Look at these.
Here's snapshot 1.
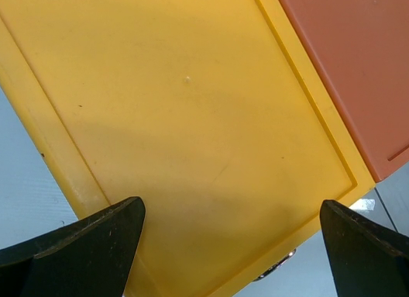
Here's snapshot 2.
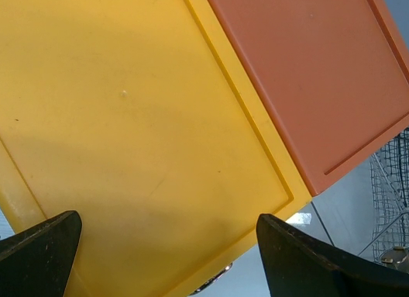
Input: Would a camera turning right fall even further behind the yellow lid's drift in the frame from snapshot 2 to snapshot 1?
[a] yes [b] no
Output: [b] no
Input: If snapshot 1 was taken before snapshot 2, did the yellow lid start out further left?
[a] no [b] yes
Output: [a] no
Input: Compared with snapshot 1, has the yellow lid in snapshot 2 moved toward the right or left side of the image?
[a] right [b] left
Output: [b] left
